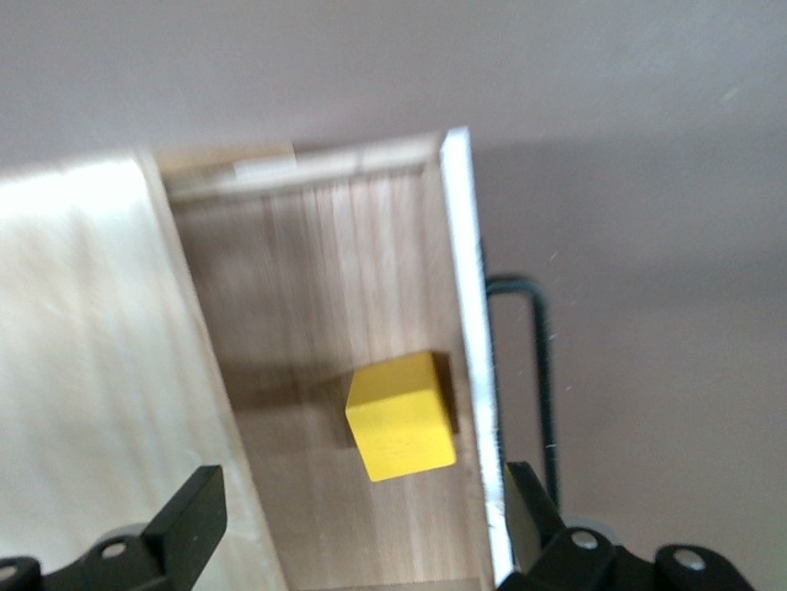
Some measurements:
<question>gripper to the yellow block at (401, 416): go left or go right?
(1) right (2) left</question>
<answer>(1)</answer>
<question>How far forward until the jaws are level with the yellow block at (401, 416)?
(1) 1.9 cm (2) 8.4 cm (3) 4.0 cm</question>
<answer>(2)</answer>
